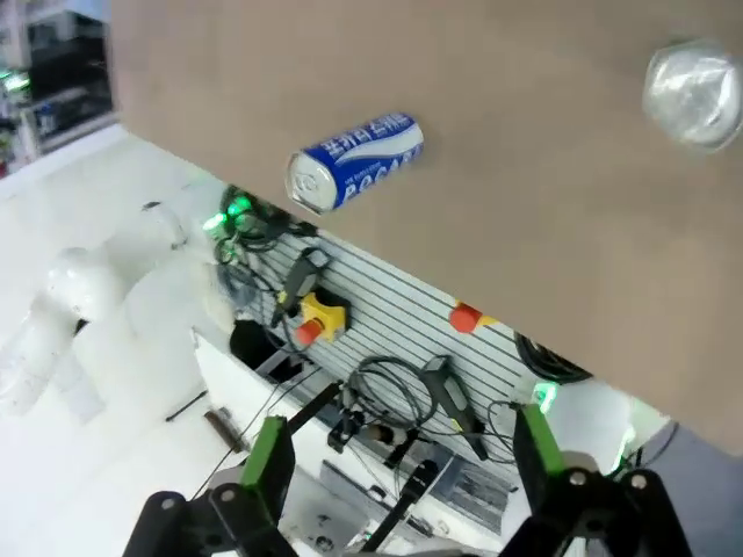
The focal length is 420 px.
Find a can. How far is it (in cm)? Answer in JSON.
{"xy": [331, 171], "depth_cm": 28.2}
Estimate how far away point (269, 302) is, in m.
0.891
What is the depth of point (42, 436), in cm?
154.9
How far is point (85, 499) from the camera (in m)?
1.865
